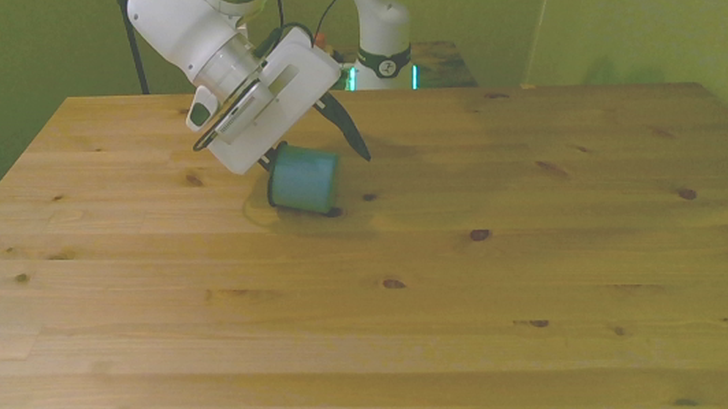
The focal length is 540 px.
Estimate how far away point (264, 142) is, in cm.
67.9
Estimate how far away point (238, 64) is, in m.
0.630
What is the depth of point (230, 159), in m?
0.699
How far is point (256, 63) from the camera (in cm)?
64.1
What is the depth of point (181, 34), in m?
0.622
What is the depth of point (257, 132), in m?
0.675
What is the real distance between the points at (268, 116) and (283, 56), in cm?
8.1
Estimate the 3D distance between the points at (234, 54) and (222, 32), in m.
0.032
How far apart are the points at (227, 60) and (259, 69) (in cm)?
4.0
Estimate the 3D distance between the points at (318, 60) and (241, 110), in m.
0.119
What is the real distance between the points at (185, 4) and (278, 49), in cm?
12.0
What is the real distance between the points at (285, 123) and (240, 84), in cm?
7.6
